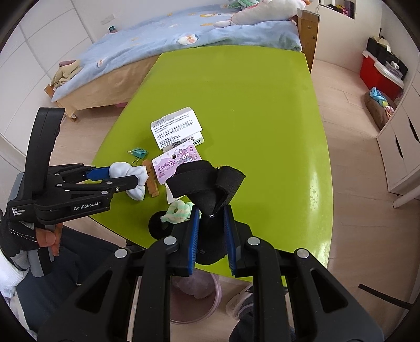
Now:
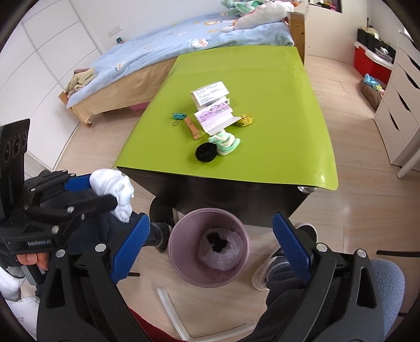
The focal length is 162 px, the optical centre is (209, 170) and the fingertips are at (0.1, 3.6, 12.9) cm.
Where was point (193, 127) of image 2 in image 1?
[151, 178]
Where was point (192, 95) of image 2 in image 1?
[152, 129]
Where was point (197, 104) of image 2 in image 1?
[158, 143]
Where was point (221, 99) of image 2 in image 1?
[190, 140]
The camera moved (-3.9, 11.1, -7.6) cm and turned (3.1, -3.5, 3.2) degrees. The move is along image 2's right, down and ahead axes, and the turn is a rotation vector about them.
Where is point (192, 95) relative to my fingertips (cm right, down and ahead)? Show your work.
Same point in image 1: (152, 129)
Lens distortion: too large to triangulate
Estimated depth ≈ 31.0 cm
Right of the camera ≈ -3.6 cm
Down from the camera ≈ -15.6 cm
Offset = (right, down, depth) − fingertips = (-3.6, -15.6, 31.0) − (0.1, 3.6, 12.9) = (-3.7, -19.2, 18.1) cm
Is that point where the fingertips would close? no
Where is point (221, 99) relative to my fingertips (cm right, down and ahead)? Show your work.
Same point in image 1: (190, 140)
Lens distortion: too large to triangulate
Estimated depth ≈ 30.1 cm
Right of the camera ≈ 2.4 cm
Down from the camera ≈ -14.1 cm
Offset = (right, down, depth) − fingertips = (2.4, -14.1, 30.1) − (0.1, 3.6, 12.9) = (2.3, -17.7, 17.2) cm
Is that point where the fingertips would close? no
